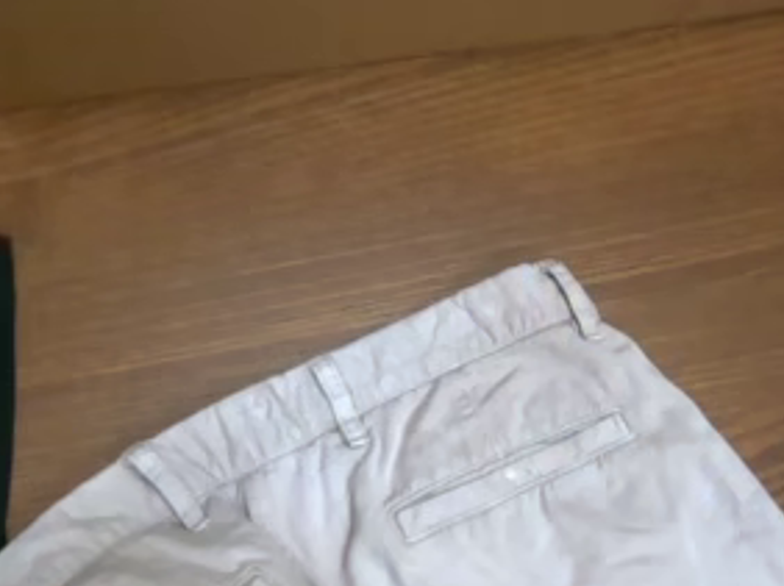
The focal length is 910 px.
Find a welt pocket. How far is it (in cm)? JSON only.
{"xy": [551, 456], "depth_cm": 49.6}
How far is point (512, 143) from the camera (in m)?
0.545
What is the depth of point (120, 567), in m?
0.455
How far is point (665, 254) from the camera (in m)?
0.537
